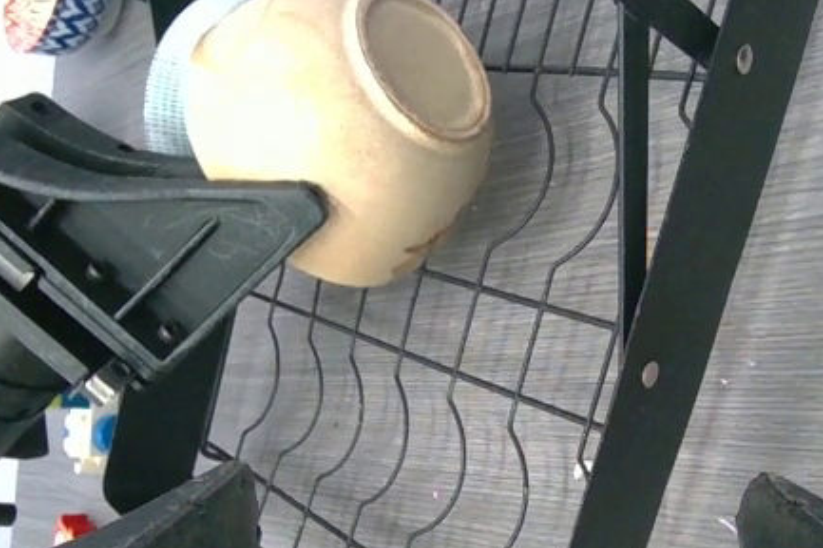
From the wrist camera view, is the glossy tan bowl @ column 335, row 94 on the gripper's left side? (Y/N)
Y
60 millimeters forward along the gripper axis — would that still leave it short of the glossy tan bowl @ column 335, row 94? (Y/N)
Y
